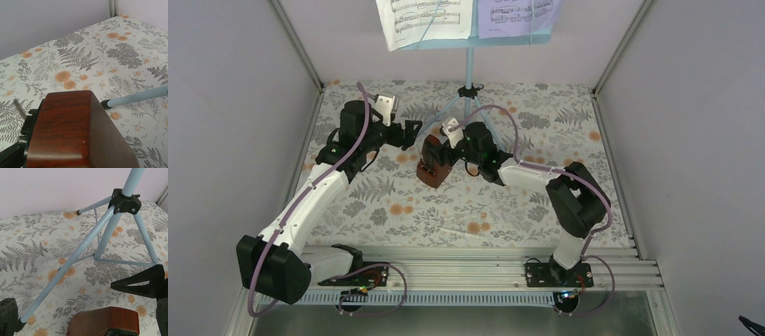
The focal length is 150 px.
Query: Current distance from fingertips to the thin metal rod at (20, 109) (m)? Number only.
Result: 0.284
